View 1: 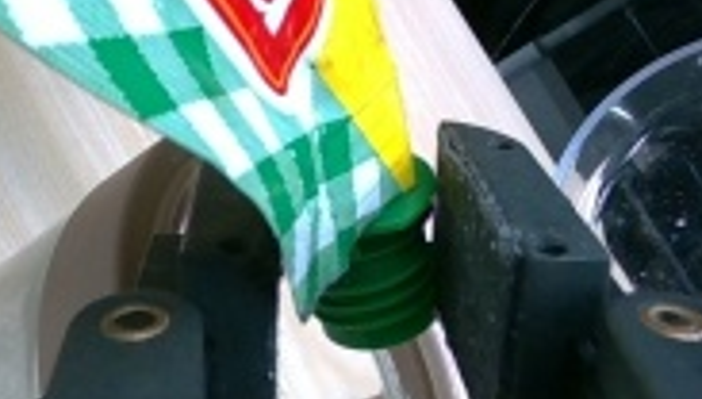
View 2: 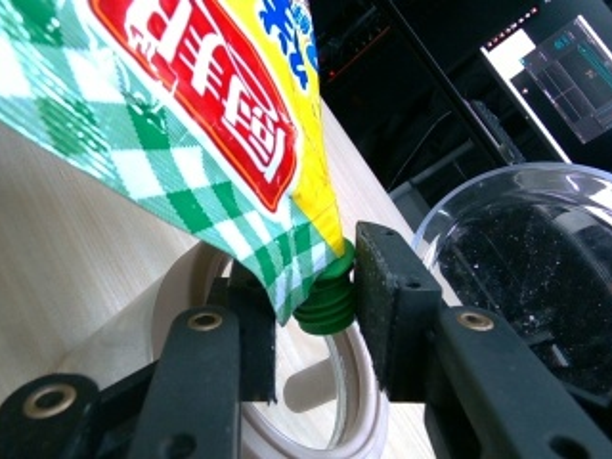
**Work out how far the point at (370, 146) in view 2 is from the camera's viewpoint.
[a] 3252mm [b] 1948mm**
b

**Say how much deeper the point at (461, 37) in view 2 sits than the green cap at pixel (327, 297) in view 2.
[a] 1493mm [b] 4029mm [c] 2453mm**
a

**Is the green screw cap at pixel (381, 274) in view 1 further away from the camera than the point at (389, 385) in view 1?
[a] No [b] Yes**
a

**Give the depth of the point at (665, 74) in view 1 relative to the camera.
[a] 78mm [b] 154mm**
b

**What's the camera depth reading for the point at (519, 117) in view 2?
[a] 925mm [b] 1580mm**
b

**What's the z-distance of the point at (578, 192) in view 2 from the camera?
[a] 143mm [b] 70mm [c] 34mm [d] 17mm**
a

